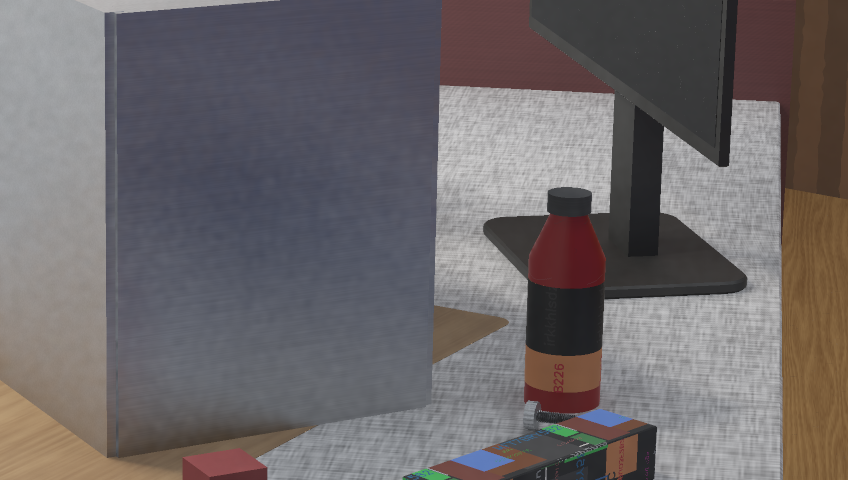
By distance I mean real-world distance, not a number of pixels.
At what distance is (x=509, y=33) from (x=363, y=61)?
1080 millimetres

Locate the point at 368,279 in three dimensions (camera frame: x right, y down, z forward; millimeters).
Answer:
(-37, 26, 1902)

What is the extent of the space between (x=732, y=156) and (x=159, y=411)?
3.186 ft

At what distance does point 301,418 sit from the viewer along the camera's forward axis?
190.1cm

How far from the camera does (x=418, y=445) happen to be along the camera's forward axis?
6.153 ft

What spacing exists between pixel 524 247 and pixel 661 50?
0.237 metres

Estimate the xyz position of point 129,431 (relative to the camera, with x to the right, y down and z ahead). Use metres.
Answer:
(-0.189, 0.123, 1.836)

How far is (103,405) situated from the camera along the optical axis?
1832 millimetres

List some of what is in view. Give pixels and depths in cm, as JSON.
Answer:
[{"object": "bottle", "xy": [565, 307], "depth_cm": 192.5}]

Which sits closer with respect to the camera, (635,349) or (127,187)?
(127,187)

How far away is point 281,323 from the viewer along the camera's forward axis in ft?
6.152

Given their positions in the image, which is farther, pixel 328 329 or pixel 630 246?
pixel 630 246

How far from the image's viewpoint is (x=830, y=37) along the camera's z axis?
5642 millimetres

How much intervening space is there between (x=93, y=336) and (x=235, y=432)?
0.118 meters

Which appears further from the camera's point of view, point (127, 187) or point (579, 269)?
point (579, 269)

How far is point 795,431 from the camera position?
4.320 metres

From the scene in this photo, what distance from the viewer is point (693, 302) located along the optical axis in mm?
2210

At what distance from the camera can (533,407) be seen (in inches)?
74.92
